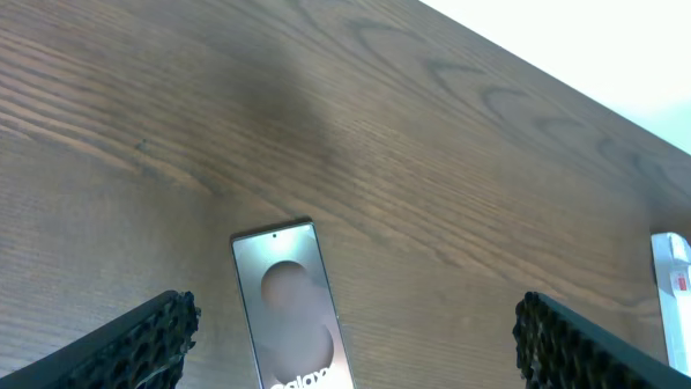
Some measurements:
L/R offset to the phone:
64 mm left.
fingertip plane to the phone:
185 mm.
